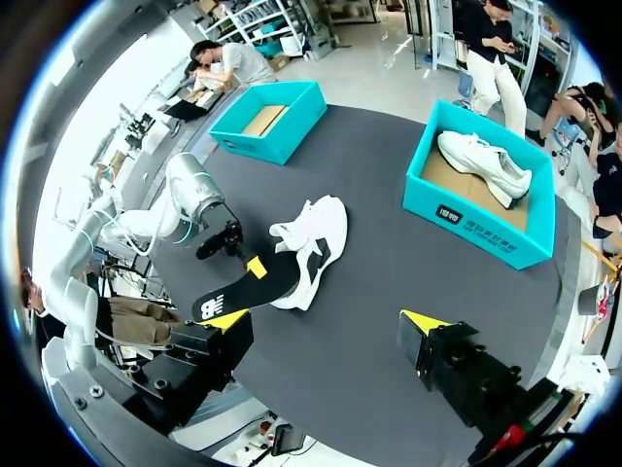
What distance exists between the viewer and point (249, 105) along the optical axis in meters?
0.733

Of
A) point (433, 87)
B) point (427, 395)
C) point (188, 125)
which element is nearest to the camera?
point (427, 395)

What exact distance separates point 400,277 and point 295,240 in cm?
24.6

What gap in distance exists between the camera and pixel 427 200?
1.263ft

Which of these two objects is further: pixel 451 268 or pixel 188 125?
pixel 188 125

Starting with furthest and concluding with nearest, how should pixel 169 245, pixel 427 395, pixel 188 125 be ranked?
pixel 188 125
pixel 169 245
pixel 427 395

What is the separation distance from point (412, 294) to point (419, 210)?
0.633 feet

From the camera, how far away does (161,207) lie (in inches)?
15.23

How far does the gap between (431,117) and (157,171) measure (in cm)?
162.1

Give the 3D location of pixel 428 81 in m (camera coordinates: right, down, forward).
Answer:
(1.176, -1.826, 1.610)

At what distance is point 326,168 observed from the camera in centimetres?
57.9

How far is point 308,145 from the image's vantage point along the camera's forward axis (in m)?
0.630

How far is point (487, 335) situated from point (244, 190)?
0.837m

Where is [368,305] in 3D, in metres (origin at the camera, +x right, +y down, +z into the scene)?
(0.096, 0.148, 0.438)

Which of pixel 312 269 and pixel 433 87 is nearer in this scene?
pixel 312 269

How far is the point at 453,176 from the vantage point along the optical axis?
45.7 cm

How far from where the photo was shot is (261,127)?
2.437ft

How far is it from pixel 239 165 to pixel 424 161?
644mm

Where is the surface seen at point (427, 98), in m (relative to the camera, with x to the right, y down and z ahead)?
(1.028, -1.434, 1.532)

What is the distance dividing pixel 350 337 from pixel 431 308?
0.196 m

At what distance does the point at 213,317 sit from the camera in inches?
12.51

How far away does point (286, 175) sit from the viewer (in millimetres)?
616

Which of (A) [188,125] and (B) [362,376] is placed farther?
(A) [188,125]
